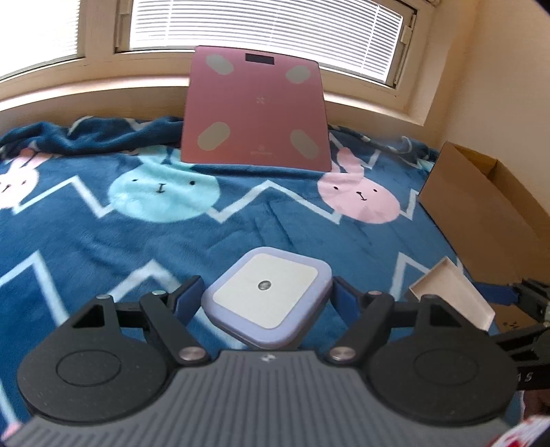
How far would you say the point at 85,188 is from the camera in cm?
29.3

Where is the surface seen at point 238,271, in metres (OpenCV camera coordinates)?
(-0.016, 0.030, 0.141)

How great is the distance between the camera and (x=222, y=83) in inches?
16.01

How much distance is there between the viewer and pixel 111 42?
36.9cm

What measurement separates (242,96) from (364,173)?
0.879ft

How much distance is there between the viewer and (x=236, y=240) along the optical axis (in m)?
0.277

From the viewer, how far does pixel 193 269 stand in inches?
9.33

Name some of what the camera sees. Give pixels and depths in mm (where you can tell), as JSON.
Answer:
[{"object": "pink square glass bathroom scale", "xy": [256, 110]}, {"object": "open brown cardboard box", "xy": [487, 202], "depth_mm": 263}]

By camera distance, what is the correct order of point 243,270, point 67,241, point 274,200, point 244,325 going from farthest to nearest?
point 274,200, point 67,241, point 243,270, point 244,325

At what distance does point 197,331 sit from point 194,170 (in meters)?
0.244

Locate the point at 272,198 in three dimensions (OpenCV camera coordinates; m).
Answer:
(0.006, -0.026, 0.345)

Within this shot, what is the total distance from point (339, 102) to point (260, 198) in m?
0.311

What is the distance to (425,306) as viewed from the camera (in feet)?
0.263

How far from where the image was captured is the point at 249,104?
0.415 m

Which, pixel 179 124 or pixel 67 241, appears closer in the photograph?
pixel 67 241

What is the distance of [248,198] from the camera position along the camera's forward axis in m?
0.337

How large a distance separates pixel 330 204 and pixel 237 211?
0.137m

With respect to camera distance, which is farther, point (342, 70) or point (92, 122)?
point (342, 70)
